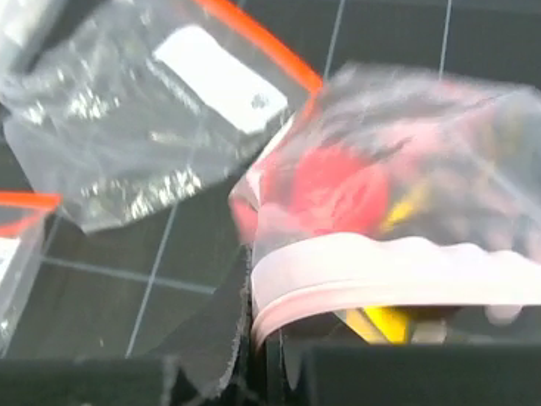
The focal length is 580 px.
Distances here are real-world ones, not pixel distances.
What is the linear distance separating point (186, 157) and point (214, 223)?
0.208ft

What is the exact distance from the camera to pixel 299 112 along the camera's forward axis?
507 mm

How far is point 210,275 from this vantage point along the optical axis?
1.536 ft

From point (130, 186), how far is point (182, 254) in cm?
7.0

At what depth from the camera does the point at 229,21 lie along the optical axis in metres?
0.56

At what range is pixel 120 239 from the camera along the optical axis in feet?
1.62

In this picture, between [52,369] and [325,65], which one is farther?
[325,65]

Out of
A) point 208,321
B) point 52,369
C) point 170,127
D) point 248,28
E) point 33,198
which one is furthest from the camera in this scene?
point 248,28

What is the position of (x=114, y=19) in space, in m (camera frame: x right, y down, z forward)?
(-0.156, -0.182, 0.576)

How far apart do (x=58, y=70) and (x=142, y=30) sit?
0.09m

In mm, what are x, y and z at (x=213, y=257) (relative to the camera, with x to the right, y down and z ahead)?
(-47, 44, 474)

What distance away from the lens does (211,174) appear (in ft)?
1.63

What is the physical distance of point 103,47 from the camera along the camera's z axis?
1.842 ft

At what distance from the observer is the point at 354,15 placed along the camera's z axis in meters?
0.56

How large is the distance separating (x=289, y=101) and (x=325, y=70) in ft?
0.17

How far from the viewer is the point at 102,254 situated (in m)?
0.49
